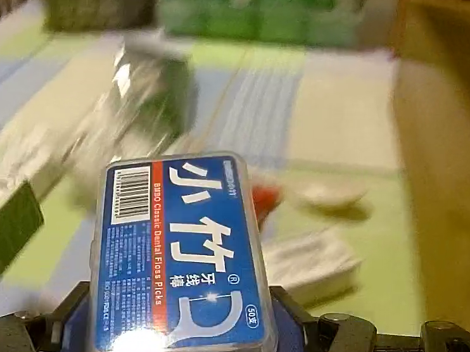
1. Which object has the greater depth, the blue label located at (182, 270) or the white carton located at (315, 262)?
the white carton
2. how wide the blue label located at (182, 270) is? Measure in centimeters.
4.2 centimeters
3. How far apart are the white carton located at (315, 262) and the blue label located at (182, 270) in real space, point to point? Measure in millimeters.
171 millimeters
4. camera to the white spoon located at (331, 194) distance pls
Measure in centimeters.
34.6 centimeters
